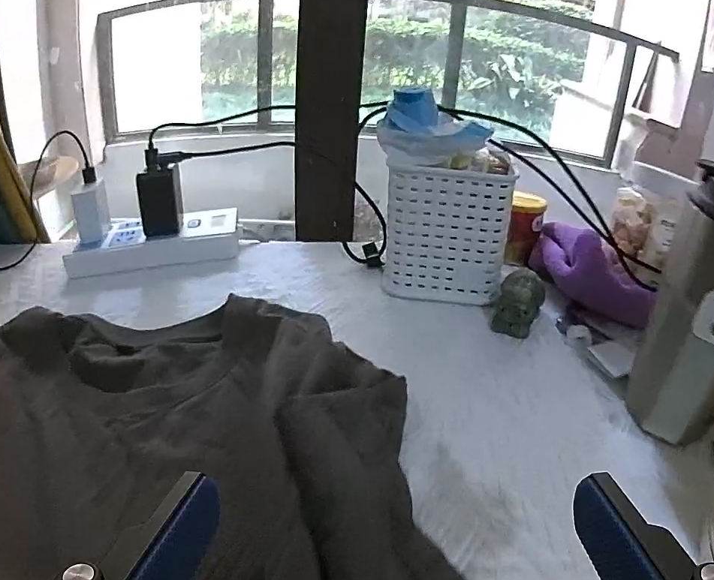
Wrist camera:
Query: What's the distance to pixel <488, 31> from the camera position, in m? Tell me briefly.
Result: In camera coordinates, pixel <488, 31> has a depth of 1.67 meters.
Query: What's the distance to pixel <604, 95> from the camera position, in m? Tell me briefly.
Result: In camera coordinates, pixel <604, 95> has a depth of 1.78 meters.
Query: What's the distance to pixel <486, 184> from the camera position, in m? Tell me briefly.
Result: In camera coordinates, pixel <486, 184> has a depth of 0.33 meters.
